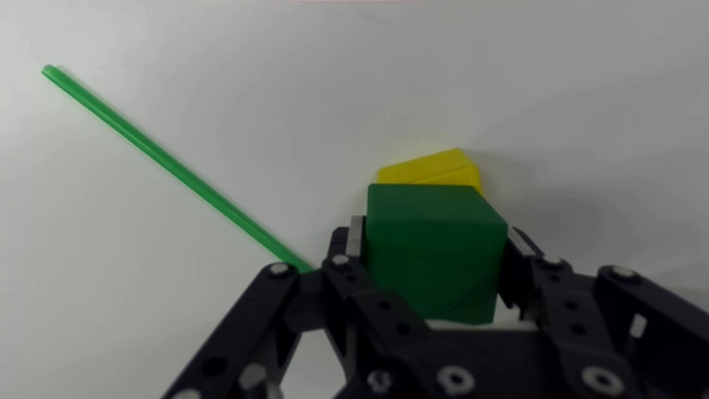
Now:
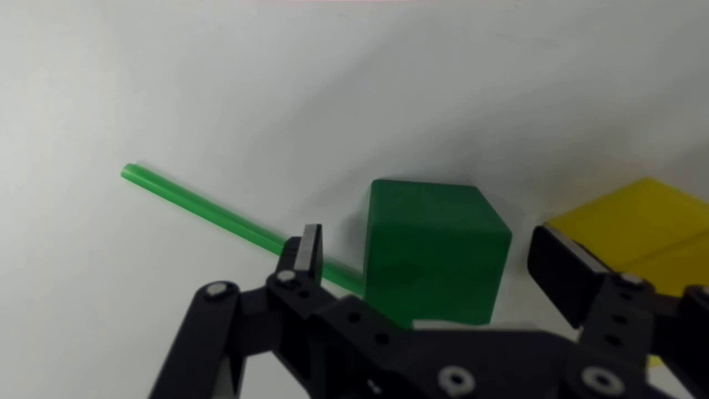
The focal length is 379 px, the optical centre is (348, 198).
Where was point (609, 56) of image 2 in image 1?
[432, 44]
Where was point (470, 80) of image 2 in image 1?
[332, 39]
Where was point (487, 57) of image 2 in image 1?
[345, 24]
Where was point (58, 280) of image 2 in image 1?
out of view
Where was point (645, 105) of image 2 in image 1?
[456, 89]
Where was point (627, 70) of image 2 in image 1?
[445, 59]
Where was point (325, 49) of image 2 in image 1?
out of view
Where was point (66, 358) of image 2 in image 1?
out of view
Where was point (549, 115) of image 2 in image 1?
[387, 81]
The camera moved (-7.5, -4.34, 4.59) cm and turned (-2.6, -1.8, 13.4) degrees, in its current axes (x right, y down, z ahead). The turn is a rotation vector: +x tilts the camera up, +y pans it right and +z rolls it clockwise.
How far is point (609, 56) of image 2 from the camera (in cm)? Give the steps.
Match in image 1: (432, 44)
Lens distortion: small
Corrected for the turn = (432, 44) rotated by (2.6, 1.8, -13.4) degrees = (405, 5)
Parallax in x = 405 - 609 = -204 px
Pixels from centre = 405 - 348 = 57 px
Depth = (focal length * move right - pixels from centre * move ahead) / parallax = (379 * (-7.5) - 57 * 4.59) / (-204) = (-2842.5 - 261.63) / (-204) = -3104.13 / (-204) = 15.2 cm
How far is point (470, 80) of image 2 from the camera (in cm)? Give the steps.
Match in image 1: (332, 39)
Lens distortion: small
Corrected for the turn = (332, 39) rotated by (2.6, 1.8, -13.4) degrees = (305, 26)
Parallax in x = 305 - 470 = -165 px
Pixels from centre = 305 - 348 = -43 px
Depth = (focal length * move right - pixels from centre * move ahead) / parallax = (379 * (-7.5) - (-43) * 4.59) / (-165) = (-2842.5 - (-197.37)) / (-165) = -2645.13 / (-165) = 16.0 cm
